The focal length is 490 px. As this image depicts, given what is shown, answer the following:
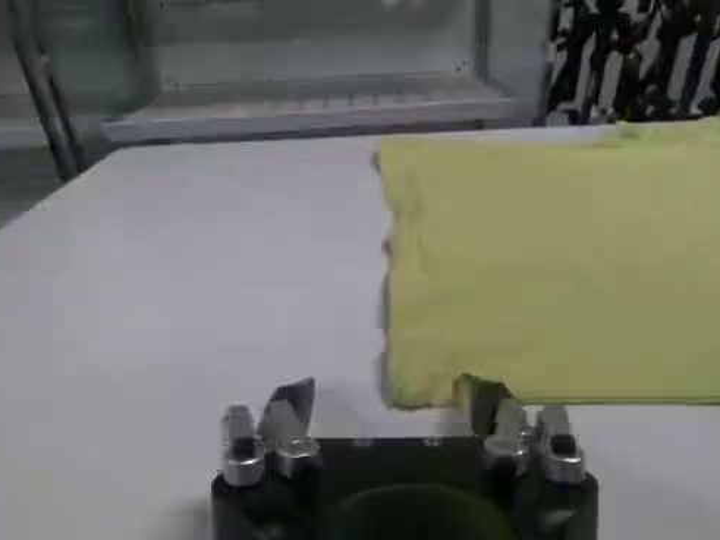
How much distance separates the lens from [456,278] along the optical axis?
315mm

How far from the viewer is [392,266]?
333mm

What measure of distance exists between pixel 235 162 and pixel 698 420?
493 mm

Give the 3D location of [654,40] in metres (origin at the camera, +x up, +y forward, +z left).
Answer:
(0.535, 1.128, -0.688)

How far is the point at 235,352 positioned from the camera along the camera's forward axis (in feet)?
0.873

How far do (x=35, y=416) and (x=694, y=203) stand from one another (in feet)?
1.602

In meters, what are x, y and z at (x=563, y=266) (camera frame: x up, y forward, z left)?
(0.002, 0.324, -0.137)

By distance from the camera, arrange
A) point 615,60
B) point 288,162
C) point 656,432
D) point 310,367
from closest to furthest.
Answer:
point 656,432
point 310,367
point 288,162
point 615,60

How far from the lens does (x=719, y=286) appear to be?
0.972 feet

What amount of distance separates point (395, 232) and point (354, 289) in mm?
82

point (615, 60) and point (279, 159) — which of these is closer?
point (279, 159)

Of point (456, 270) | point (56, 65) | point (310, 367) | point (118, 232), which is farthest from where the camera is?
point (56, 65)

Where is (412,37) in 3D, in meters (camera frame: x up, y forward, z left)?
(0.625, 1.306, -0.142)

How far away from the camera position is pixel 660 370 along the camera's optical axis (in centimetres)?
23.5

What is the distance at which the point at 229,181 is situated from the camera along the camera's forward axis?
50.7 cm

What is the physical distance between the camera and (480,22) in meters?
1.266

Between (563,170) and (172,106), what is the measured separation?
39.29 inches

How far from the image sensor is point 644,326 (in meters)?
0.265

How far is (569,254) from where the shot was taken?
338 mm

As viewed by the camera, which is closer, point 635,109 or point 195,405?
point 195,405

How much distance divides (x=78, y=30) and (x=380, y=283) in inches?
40.15

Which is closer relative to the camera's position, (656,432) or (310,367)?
(656,432)

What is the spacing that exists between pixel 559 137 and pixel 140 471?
568mm
